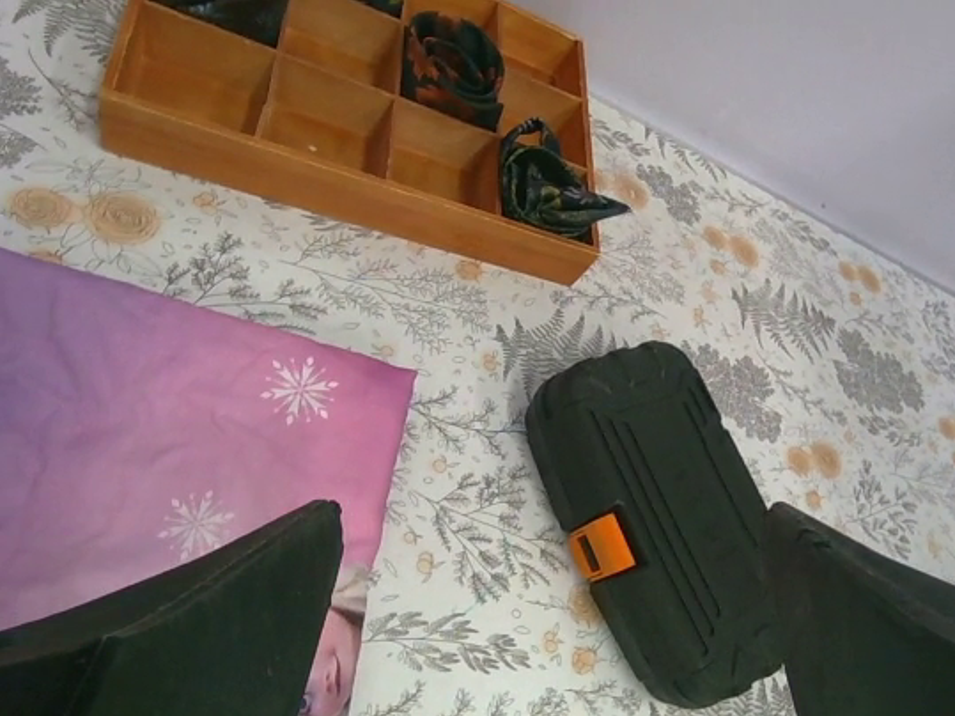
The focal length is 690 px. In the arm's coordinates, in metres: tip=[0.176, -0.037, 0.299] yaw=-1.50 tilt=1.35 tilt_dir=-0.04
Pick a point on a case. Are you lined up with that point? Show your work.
Case: at (675, 530)
Going straight down, the gripper lands at: (308, 664)
Error right in the picture ≈ 0.210 m
Error up in the picture ≈ 0.091 m
Picture right, in the arm's axes = (cos(yaw), sin(yaw)) = (cos(-1.50), sin(-1.50)) = (0.071, -0.997)
Picture up, in the arm's axes = (-sin(yaw), cos(yaw)) = (0.997, 0.071)
Move = error right × picture right + error up × picture up = 0.210 × (0.071, -0.997) + 0.091 × (0.997, 0.071) = (0.106, -0.203) m
Target = tip + move = (0.176, -0.037) + (0.106, -0.203) = (0.282, -0.240) m
Length of the move = √(0.106² + (-0.203)²) = 0.229 m
Lined up (within 0.02 m)? 0.229 ≥ 0.02, so no
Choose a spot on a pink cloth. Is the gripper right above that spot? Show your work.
Pink cloth: at (155, 442)
Going straight down, the gripper lands at: (308, 664)
Error right in the picture ≈ -0.098 m
Error up in the picture ≈ 0.098 m
Picture right, in the arm's axes = (cos(yaw), sin(yaw)) = (cos(-1.50), sin(-1.50)) = (0.071, -0.997)
Picture up, in the arm's axes = (-sin(yaw), cos(yaw)) = (0.997, 0.071)
Move = error right × picture right + error up × picture up = -0.098 × (0.071, -0.997) + 0.098 × (0.997, 0.071) = (0.091, 0.105) m
Target = tip + move = (0.176, -0.037) + (0.091, 0.105) = (0.267, 0.068) m
Length of the move = √(0.091² + 0.105²) = 0.139 m
Lined up (within 0.02 m)? 0.139 ≥ 0.02, so no
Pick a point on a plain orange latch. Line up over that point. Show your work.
Plain orange latch: at (599, 548)
Going straight down, the gripper lands at: (308, 664)
Error right in the picture ≈ 0.165 m
Error up in the picture ≈ 0.079 m
Picture right, in the arm's axes = (cos(yaw), sin(yaw)) = (cos(-1.50), sin(-1.50)) = (0.071, -0.997)
Picture up, in the arm's axes = (-sin(yaw), cos(yaw)) = (0.997, 0.071)
Move = error right × picture right + error up × picture up = 0.165 × (0.071, -0.997) + 0.079 × (0.997, 0.071) = (0.090, -0.159) m
Target = tip + move = (0.176, -0.037) + (0.090, -0.159) = (0.266, -0.196) m
Length of the move = √(0.090² + (-0.159)²) = 0.183 m
Already lined up (within 0.02 m)? 0.183 ≥ 0.02, so no
